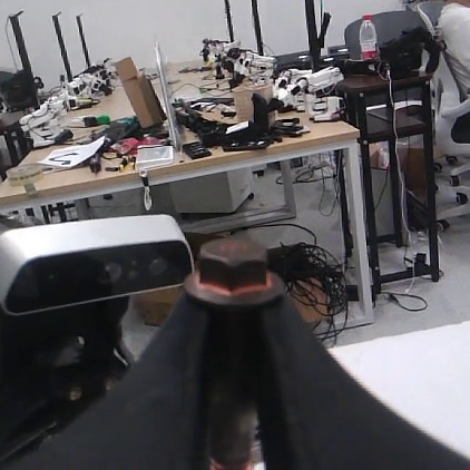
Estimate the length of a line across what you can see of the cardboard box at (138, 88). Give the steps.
Real size ≈ 27.2 cm
Edge pixels: (125, 59), (155, 124)
Apparent size = √((155 - 125)² + (124 - 59)²) = 72 px
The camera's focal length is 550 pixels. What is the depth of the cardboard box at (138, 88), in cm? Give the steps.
Depth = focal length · real size / apparent size = 550 · 27.2 / 72 = 207.8 cm
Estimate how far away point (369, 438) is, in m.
0.066
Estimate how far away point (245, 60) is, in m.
3.164
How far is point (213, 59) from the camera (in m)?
3.798
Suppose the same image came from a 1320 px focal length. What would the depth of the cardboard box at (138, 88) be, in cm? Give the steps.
Depth = focal length · real size / apparent size = 1320 · 27.2 / 72 = 498.7 cm
